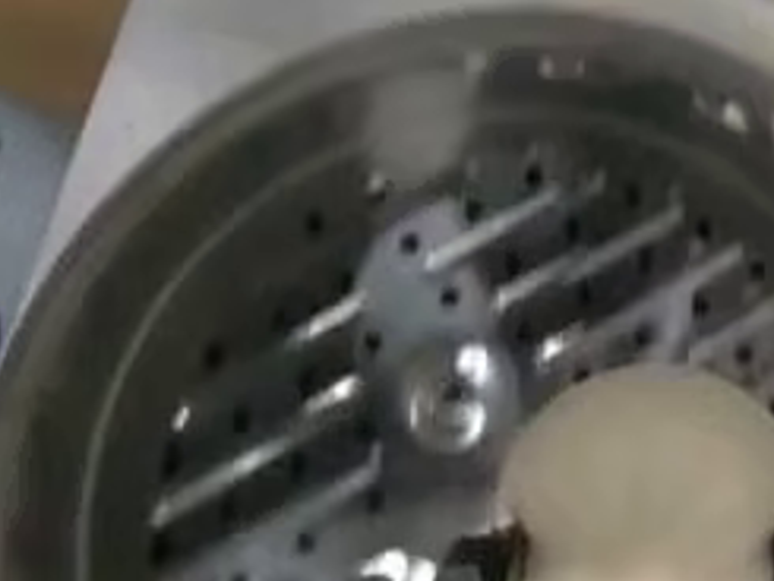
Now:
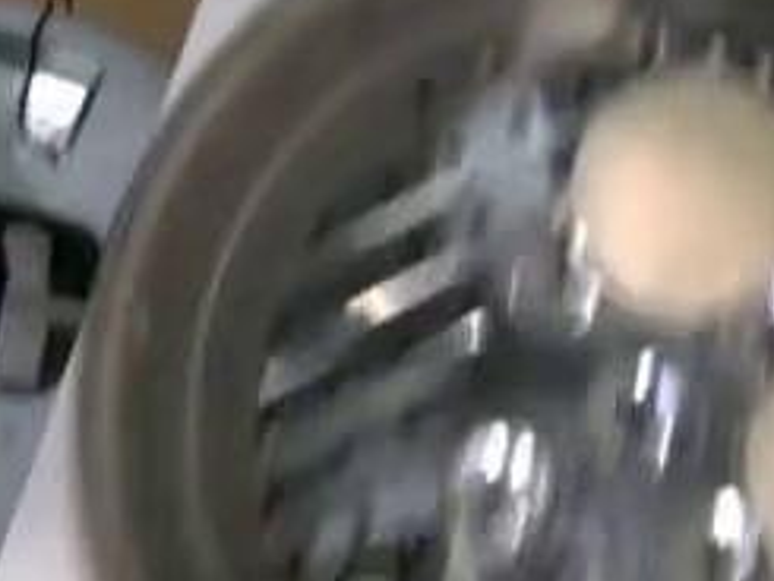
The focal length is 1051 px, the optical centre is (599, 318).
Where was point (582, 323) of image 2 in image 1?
[476, 445]
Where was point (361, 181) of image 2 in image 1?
[254, 310]
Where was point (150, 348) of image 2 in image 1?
[38, 497]
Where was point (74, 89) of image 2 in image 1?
out of view
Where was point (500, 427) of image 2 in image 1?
[396, 550]
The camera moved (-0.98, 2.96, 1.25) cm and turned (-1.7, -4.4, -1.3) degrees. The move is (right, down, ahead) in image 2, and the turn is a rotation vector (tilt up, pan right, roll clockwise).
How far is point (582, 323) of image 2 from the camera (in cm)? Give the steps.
Match in image 1: (476, 445)
Lens distortion: small
Without the rotation = (476, 445) rotated by (1.7, 4.4, 1.3) degrees = (555, 411)
Parallax in y = 411 - 323 = 88 px
Pixels from centre = 411 - 318 = 93 px
Depth = (focal length · move down - pixels from centre · move ahead) / parallax = (1051 · 2.96 - 93 · 1.25) / 88 = (3110.96 - 116.25) / 88 = 2994.71 / 88 = 34.0 cm
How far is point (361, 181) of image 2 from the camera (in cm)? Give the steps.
Match in image 1: (254, 310)
Lens distortion: small
Without the rotation = (254, 310) rotated by (1.7, 4.4, 1.3) degrees = (342, 273)
Parallax in y = 273 - 181 = 92 px
Pixels from centre = 273 - 318 = -45 px
Depth = (focal length · move down - pixels from centre · move ahead) / parallax = (1051 · 2.96 - (-45) · 1.25) / 92 = (3110.96 - (-56.25)) / 92 = 3167.21 / 92 = 34.4 cm
